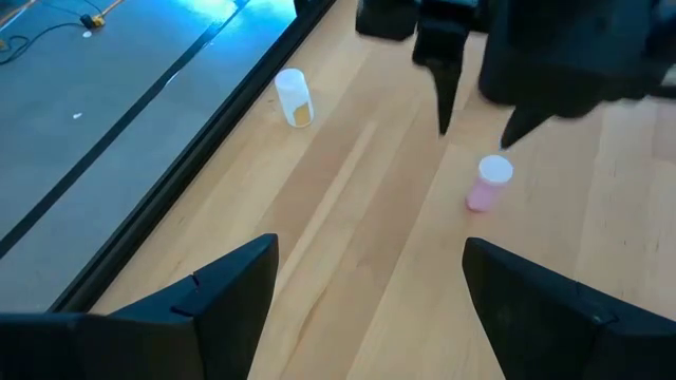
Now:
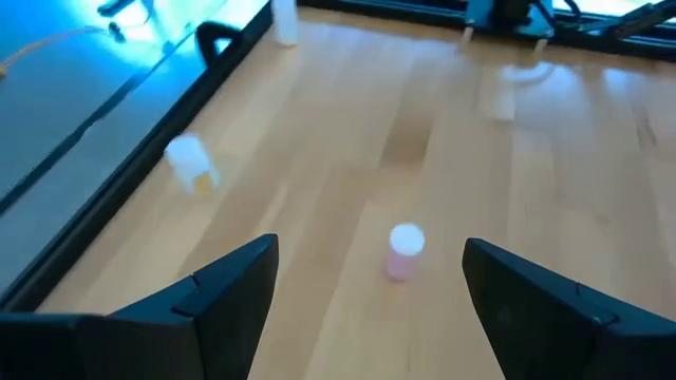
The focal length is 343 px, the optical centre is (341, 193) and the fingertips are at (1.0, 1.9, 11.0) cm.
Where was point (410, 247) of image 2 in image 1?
[499, 176]
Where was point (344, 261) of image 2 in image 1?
[427, 193]
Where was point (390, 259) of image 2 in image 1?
[473, 190]
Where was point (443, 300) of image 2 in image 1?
[521, 233]
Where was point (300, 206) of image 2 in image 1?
[386, 142]
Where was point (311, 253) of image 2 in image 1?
[395, 185]
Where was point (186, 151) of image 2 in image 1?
[291, 81]
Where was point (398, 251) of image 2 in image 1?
[487, 179]
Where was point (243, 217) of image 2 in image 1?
[335, 149]
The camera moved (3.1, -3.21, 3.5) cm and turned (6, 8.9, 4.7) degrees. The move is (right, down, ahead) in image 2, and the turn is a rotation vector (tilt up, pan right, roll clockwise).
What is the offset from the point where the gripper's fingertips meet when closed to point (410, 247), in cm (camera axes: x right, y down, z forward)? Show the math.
Match in image 1: (499, 176)
Lens distortion: small
Without the rotation = (499, 176) rotated by (-6, -8.9, -4.7) degrees = (438, 202)
Shift in y = 202 - 247 = -45 px
Pixels from centre = 202 - 193 = 9 px
Depth = (focal length · move down - pixels from centre · move ahead) / shift = (343 · (-3.21) - 9 · 3.5) / (-45) = (-1101.03 - 31.5) / (-45) = -1132.53 / (-45) = 25.2 cm
Right of the camera = (x - centre x) · depth / focal length = (410 - 341) · 25.2 / 343 = 5.1 cm
Down from the camera = (y - centre y) · depth / focal length = (247 - 193) · 25.2 / 343 = 4.0 cm
Offset = (right, down, depth) - fingertips = (5.1, 4.0, 25.2) - (1.0, 1.9, 11.0) = (4.1, 2.1, 14.2) cm
Between the fingers? no
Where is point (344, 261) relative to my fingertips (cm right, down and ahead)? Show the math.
Match in image 1: (427, 193)
Lens distortion: small
Without the rotation = (427, 193) rotated by (-6, -8.9, -4.7) degrees = (374, 224)
Shift in y = 224 - 261 = -37 px
Pixels from centre = 224 - 193 = 31 px
Depth = (focal length · move down - pixels from centre · move ahead) / shift = (343 · (-3.21) - 31 · 3.5) / (-37) = (-1101.03 - 108.5) / (-37) = -1209.53 / (-37) = 32.7 cm
Right of the camera = (x - centre x) · depth / focal length = (344 - 341) · 32.7 / 343 = 0.3 cm
Down from the camera = (y - centre y) · depth / focal length = (261 - 193) · 32.7 / 343 = 6.5 cm
Offset = (right, down, depth) - fingertips = (0.3, 6.5, 32.7) - (1.0, 1.9, 11.0) = (-0.7, 4.6, 21.7) cm
Between the fingers? no
